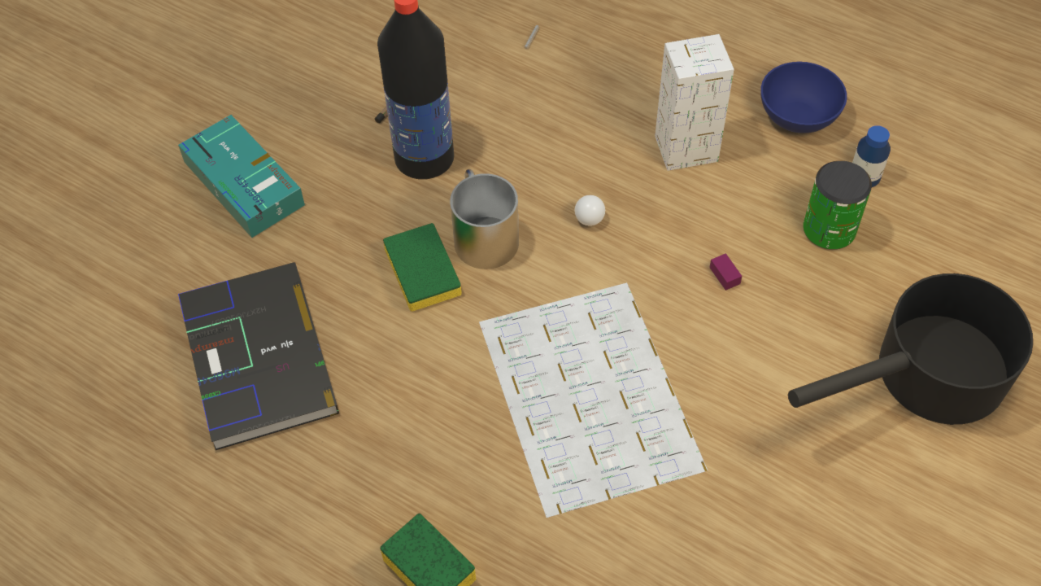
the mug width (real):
9 cm
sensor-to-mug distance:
181 cm
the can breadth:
7 cm
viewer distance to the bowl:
194 cm
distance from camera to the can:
170 cm
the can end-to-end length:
12 cm
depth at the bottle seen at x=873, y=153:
179 cm
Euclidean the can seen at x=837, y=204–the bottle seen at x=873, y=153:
14 cm
